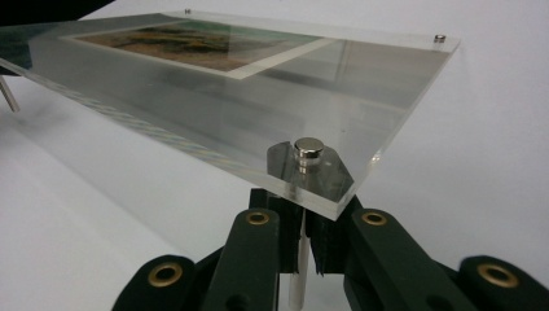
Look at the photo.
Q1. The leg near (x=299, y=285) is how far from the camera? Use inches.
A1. 3.5 in

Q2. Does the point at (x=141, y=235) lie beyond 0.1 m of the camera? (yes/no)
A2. yes

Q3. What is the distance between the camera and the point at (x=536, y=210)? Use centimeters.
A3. 13.1 cm

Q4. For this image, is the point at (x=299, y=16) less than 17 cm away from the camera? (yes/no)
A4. no

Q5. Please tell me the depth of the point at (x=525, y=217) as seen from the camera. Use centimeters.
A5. 13.0 cm

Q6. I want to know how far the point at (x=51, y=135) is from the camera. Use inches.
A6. 9.5 in

